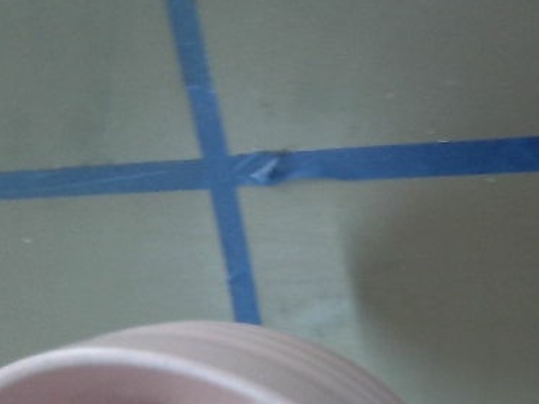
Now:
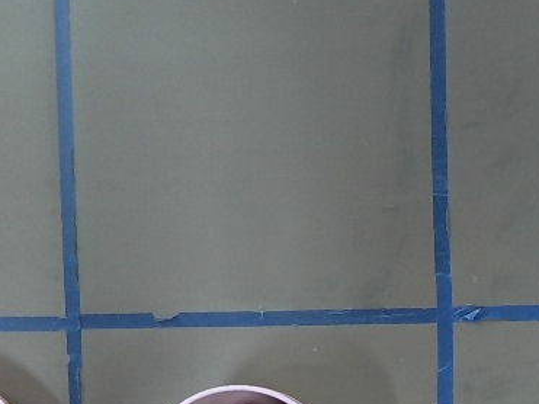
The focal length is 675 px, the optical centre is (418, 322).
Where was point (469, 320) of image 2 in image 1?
[263, 182]
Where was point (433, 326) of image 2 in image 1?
[205, 194]
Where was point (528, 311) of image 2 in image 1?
[371, 158]
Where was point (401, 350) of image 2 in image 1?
[160, 241]
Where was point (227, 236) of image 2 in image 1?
out of view
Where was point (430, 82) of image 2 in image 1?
out of view
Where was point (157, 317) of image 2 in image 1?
out of view
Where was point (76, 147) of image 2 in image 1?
out of view
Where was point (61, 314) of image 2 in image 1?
out of view
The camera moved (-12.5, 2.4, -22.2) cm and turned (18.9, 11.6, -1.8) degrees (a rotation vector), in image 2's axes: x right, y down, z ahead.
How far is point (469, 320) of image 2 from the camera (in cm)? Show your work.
In image 1: (263, 182)
Lens distortion: small
With the camera's turn undone = (263, 182) rotated by (-18.9, -11.6, 1.8) degrees = (114, 399)
Disparity in x = 114 − 469 = -355 px
Pixels from centre = 114 − 418 = -304 px
Depth = (focal length × move right − pixels from centre × move ahead) / disparity = (675 × (-12.5) − (-304) × (-22.2)) / (-355) = (-8437.5 − 6748.8) / (-355) = -15186.3 / (-355) = 42.8 cm
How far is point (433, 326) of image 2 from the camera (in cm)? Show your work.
In image 1: (205, 194)
Lens distortion: small
With the camera's turn undone = (205, 194) rotated by (-18.9, -11.6, 1.8) degrees = (45, 409)
Disparity in x = 45 − 433 = -388 px
Pixels from centre = 45 − 418 = -373 px
Depth = (focal length × move right − pixels from centre × move ahead) / disparity = (675 × (-12.5) − (-373) × (-22.2)) / (-388) = (-8437.5 − 8280.6) / (-388) = -16718.1 / (-388) = 43.1 cm
